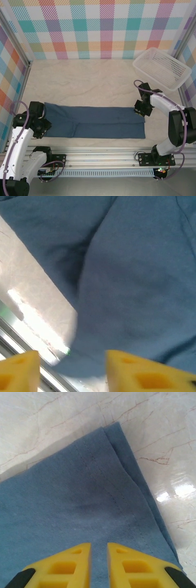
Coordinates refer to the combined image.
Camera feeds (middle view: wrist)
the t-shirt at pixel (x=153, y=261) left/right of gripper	right
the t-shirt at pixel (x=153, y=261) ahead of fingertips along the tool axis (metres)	0.126
